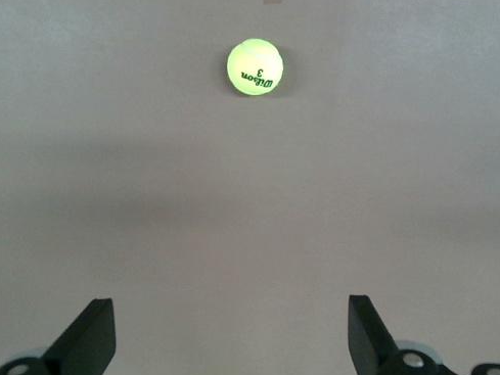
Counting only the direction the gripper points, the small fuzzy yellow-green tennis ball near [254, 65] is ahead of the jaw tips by 310 millimetres.
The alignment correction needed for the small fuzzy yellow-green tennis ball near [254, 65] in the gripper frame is 4 millimetres right and 141 millimetres up.
